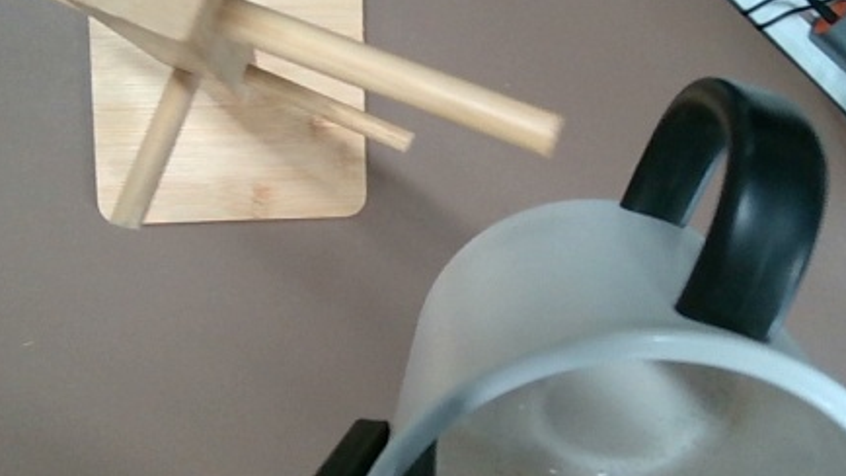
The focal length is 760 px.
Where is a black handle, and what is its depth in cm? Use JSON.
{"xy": [739, 291], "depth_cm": 11.0}
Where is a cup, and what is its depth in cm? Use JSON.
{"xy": [591, 303], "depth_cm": 12.0}
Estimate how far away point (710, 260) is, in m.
0.112
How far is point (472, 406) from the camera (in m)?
0.116
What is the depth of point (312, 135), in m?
0.474
